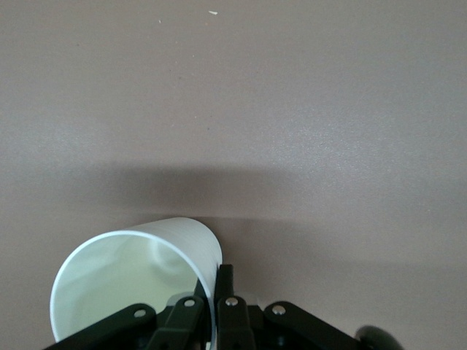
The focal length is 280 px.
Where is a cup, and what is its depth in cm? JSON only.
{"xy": [149, 262], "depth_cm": 19.8}
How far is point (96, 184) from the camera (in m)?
0.212
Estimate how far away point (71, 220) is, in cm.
21.5
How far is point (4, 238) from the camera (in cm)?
22.0
